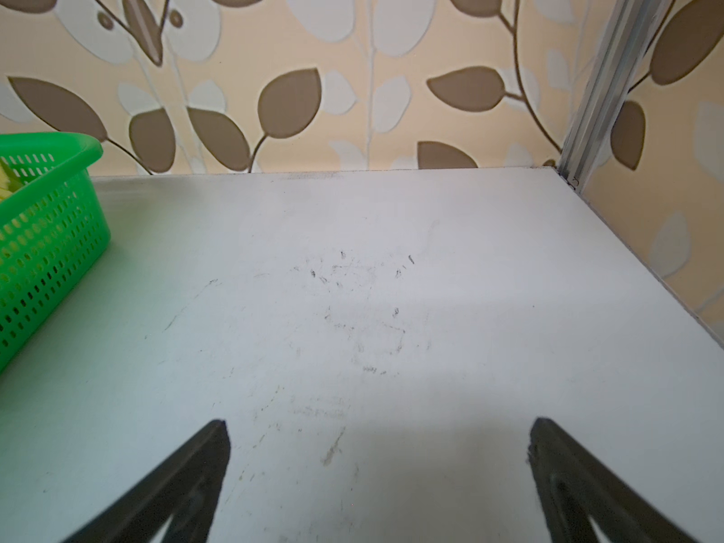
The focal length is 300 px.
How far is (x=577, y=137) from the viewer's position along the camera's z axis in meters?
0.43

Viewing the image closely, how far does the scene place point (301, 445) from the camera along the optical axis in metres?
0.19

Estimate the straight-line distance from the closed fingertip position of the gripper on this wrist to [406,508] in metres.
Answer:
0.10

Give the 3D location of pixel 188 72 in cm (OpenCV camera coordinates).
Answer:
(-23.4, -25.4, 42.2)

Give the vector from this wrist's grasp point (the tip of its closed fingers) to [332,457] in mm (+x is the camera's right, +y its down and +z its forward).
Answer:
(-21, 54, 88)

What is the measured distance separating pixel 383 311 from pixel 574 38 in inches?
16.42

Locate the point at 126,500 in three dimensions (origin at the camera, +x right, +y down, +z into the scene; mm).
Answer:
(-48, 43, 66)

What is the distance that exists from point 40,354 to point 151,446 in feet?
0.45

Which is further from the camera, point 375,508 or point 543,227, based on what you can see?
point 543,227

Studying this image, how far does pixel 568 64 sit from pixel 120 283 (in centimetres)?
58.1

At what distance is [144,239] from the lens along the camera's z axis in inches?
14.09

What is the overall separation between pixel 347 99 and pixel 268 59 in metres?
0.11

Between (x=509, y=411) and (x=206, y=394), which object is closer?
(x=509, y=411)

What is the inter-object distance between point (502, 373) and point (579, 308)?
0.10 m

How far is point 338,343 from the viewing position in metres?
0.24

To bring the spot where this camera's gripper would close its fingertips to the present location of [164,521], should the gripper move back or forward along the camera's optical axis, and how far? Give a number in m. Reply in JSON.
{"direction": "back", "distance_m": 0.024}

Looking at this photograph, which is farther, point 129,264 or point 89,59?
point 89,59

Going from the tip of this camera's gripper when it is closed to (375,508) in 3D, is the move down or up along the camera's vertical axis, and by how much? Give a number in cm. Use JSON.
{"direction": "down", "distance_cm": 7.0}

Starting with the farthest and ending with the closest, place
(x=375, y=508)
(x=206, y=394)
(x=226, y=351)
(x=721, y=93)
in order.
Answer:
(x=721, y=93)
(x=226, y=351)
(x=206, y=394)
(x=375, y=508)

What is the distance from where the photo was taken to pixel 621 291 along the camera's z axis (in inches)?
10.16

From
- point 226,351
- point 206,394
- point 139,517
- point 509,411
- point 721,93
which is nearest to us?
point 139,517

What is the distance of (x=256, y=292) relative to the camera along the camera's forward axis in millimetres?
286

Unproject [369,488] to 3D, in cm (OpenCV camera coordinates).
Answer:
(0.5, 11.2, 17.1)

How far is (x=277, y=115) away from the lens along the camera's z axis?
44.9 cm

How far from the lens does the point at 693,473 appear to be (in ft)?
0.53

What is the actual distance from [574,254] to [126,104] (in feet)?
2.00

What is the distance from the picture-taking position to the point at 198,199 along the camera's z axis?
1.375ft
